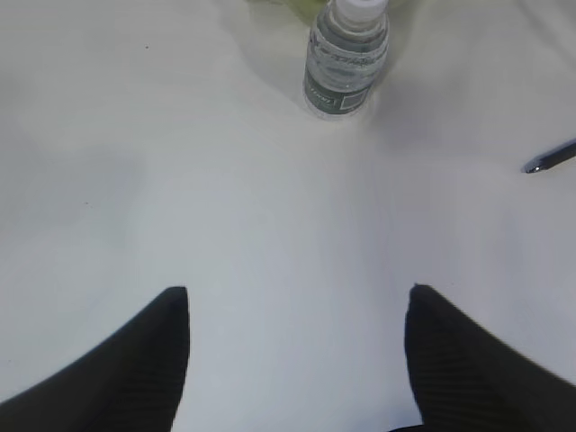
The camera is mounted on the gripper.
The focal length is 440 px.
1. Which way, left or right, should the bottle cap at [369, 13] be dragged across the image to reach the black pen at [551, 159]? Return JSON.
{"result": "right"}
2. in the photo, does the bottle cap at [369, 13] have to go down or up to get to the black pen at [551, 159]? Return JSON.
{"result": "down"}
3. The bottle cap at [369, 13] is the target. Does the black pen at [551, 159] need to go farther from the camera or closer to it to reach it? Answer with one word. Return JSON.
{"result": "closer"}
